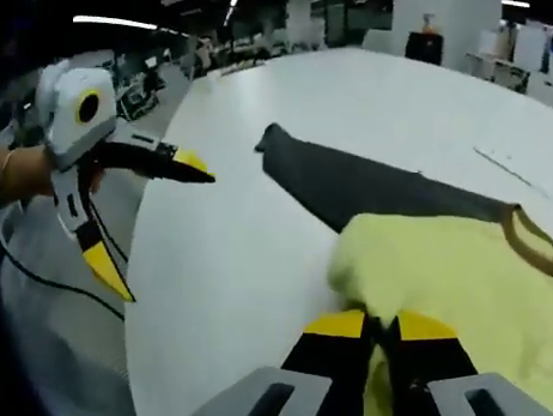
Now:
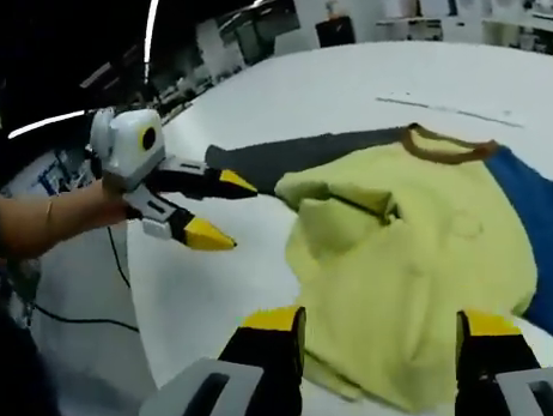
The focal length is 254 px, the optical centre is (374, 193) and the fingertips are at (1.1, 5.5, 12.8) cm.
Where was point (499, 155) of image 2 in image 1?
out of view
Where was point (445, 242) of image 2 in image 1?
[527, 373]
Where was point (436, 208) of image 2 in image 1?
[525, 329]
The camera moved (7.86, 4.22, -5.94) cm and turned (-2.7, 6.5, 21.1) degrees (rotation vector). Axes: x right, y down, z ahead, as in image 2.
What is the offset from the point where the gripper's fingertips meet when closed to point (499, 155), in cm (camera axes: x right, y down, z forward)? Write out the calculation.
In image 1: out of view, so can't triangulate
Estimated depth ≈ 27.8 cm
Right of the camera ≈ 15.2 cm
Down from the camera ≈ -4.7 cm
Offset = (right, down, depth) - fingertips = (15.2, -4.7, 27.8) - (1.1, 5.5, 12.8) = (14.1, -10.2, 15.0) cm
Between the fingers? no
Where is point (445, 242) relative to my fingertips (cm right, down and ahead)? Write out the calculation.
In image 1: (527, 373)
Lens distortion: too large to triangulate
Estimated depth ≈ 20.8 cm
Right of the camera ≈ 6.1 cm
Down from the camera ≈ 4.2 cm
Offset = (right, down, depth) - fingertips = (6.1, 4.2, 20.8) - (1.1, 5.5, 12.8) = (5.0, -1.3, 8.0) cm
Between the fingers? no
